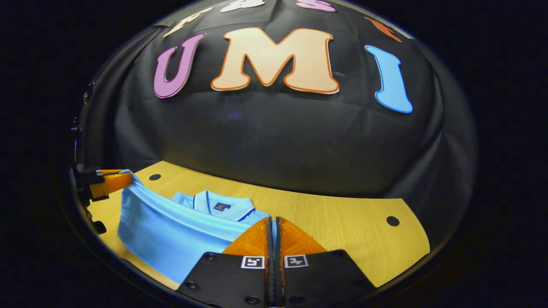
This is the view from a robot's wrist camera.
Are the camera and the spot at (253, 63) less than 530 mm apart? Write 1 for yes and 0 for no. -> 1
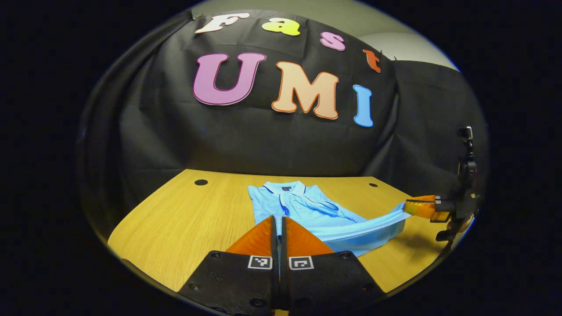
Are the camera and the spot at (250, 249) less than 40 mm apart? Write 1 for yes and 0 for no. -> 0
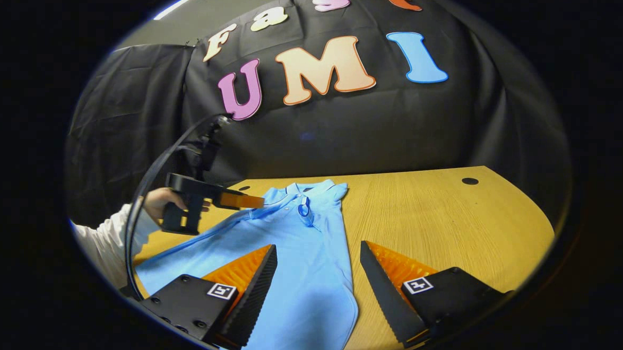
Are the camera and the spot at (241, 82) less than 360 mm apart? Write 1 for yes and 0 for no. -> 0
